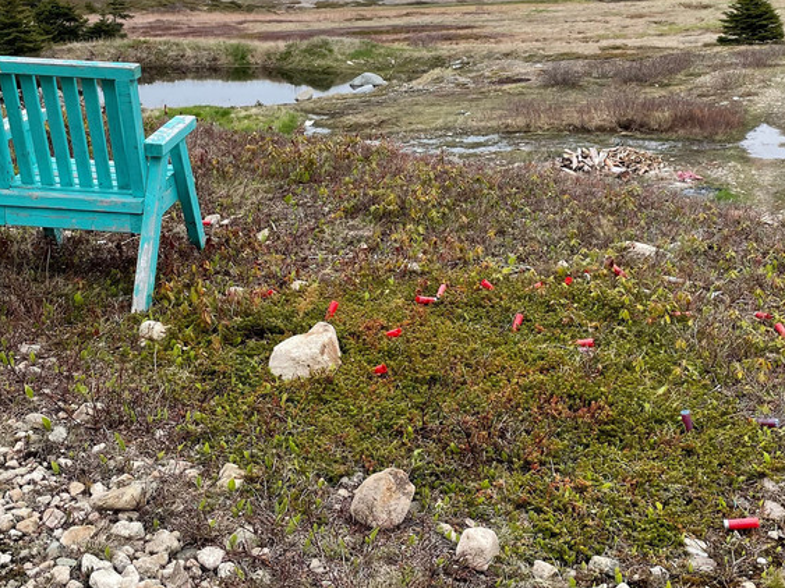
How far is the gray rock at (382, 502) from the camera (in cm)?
363.9
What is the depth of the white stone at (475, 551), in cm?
341.4
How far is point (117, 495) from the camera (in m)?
3.64
